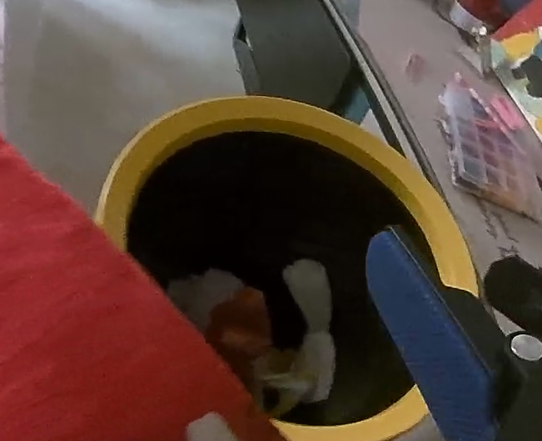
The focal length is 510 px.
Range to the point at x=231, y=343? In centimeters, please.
Around 40.5 cm
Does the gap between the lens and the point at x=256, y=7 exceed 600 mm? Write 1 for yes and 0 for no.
1
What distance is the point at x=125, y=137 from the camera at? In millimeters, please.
Around 1016 mm
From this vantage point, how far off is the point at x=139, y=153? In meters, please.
Around 0.322 m
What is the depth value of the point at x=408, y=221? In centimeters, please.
Around 40.9 cm
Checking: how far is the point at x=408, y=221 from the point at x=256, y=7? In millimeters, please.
Around 827 mm
